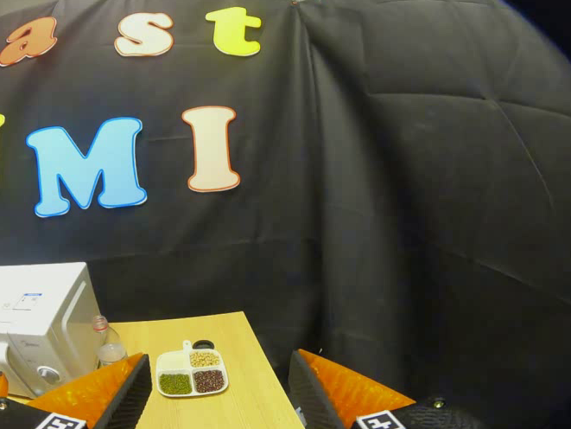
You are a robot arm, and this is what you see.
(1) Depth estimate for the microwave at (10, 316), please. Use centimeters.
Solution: 25.0cm
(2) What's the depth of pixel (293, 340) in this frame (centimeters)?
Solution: 94.8cm
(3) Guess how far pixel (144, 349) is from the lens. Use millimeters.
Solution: 523mm
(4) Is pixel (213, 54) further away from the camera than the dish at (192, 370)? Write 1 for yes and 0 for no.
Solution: 1
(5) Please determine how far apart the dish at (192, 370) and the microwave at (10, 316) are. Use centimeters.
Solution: 39.3cm
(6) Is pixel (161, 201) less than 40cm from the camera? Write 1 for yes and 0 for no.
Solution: 0
